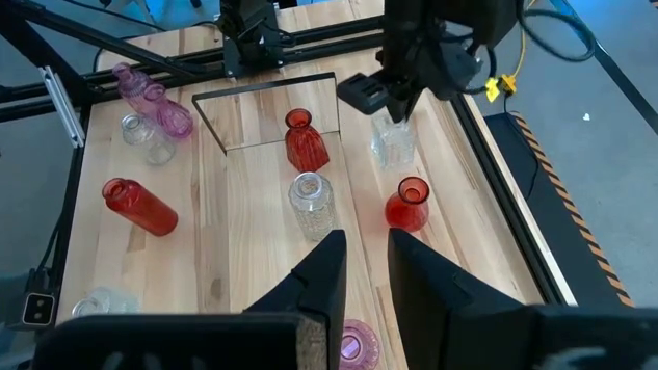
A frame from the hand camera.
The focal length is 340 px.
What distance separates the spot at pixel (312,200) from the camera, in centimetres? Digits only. 44.7
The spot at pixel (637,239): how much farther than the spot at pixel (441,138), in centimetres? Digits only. 72.8
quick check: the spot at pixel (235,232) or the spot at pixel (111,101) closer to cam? spot at pixel (235,232)
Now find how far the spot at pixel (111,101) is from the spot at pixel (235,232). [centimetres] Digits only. 45.2
